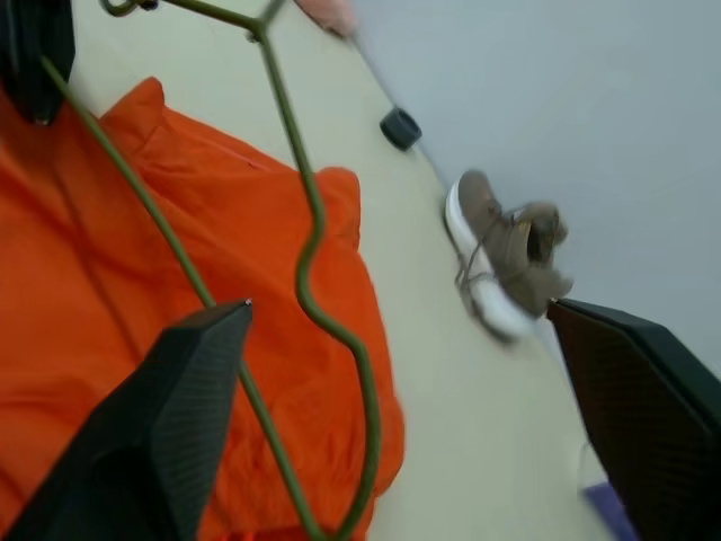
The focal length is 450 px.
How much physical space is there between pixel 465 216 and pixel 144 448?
22.93 inches

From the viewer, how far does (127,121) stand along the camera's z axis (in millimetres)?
294

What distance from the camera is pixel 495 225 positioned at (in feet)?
1.888

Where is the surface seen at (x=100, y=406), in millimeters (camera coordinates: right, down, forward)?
(-36, 19, 62)

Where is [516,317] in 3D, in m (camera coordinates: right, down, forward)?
(0.195, 0.057, 0.533)

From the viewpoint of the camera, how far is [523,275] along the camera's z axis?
0.530m

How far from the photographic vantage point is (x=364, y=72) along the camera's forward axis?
80.5cm

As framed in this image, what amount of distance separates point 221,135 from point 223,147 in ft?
0.052

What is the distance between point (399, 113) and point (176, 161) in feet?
1.546

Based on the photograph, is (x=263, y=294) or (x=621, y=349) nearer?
(x=621, y=349)

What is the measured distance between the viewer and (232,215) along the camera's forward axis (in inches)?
12.76

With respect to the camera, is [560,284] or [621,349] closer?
[621,349]

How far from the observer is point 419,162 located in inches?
29.85

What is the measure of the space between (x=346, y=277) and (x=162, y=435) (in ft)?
0.990

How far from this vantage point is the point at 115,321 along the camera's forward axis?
22.7cm

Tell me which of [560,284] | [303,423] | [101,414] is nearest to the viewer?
[101,414]

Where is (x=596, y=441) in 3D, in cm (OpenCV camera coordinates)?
(4.6, 3.3, 8.4)

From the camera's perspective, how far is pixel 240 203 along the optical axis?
0.335 metres

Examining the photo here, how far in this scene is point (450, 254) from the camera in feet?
2.083

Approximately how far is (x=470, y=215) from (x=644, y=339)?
1.789 feet

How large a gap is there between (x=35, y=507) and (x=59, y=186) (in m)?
0.238

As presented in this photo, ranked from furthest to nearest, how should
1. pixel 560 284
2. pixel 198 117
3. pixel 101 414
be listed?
1. pixel 560 284
2. pixel 198 117
3. pixel 101 414
